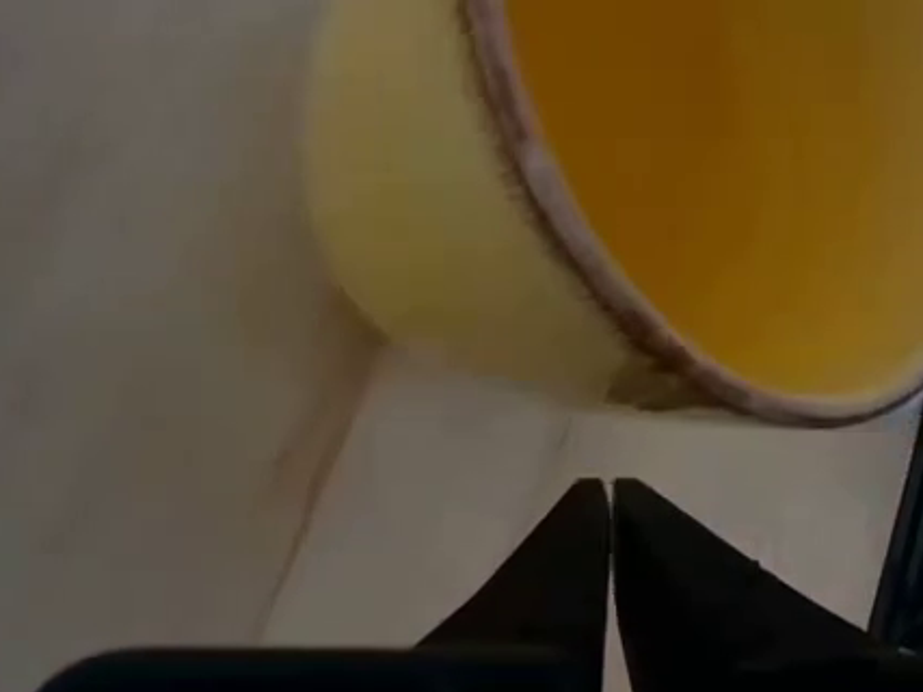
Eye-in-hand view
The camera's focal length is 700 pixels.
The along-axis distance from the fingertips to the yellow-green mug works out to 0.039 m.
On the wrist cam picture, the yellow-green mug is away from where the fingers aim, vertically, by 0.045 m up.
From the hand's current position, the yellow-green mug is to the right.
